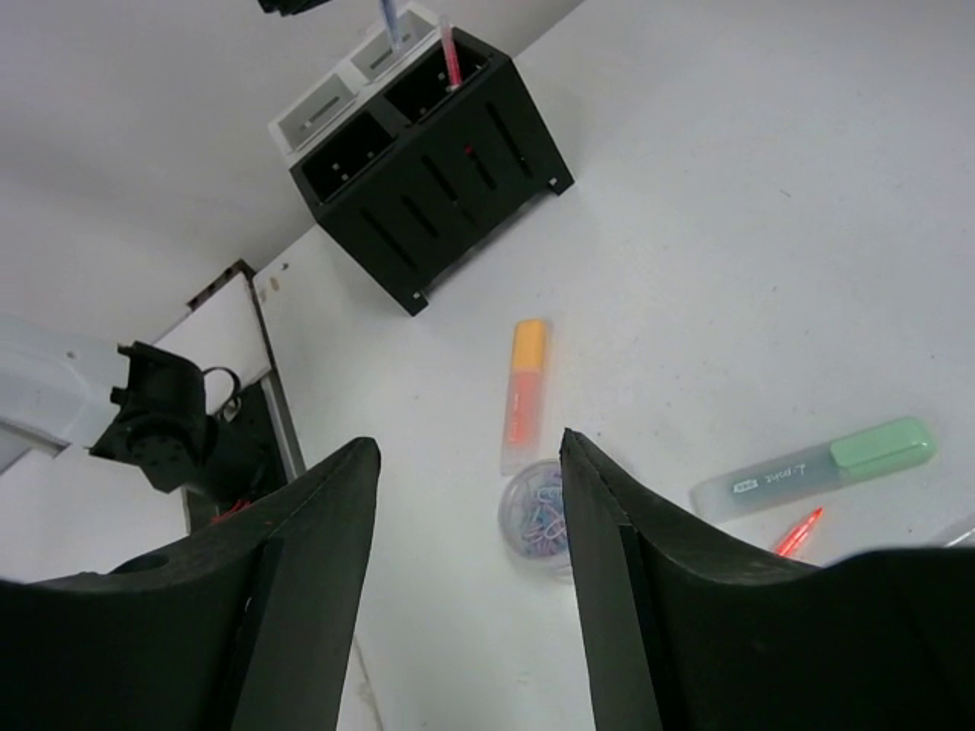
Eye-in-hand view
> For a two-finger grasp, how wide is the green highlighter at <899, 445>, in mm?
To fit around the green highlighter at <899, 445>, the fingers should spread 22 millimetres.
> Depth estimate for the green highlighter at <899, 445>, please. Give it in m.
In camera coordinates, the green highlighter at <899, 445> has a depth of 0.295 metres.
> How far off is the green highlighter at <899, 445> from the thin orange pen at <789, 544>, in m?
The thin orange pen at <789, 544> and the green highlighter at <899, 445> sit about 0.073 metres from each other.
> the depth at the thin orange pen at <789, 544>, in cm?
From the lens, the thin orange pen at <789, 544> is about 30.4 centimetres away.
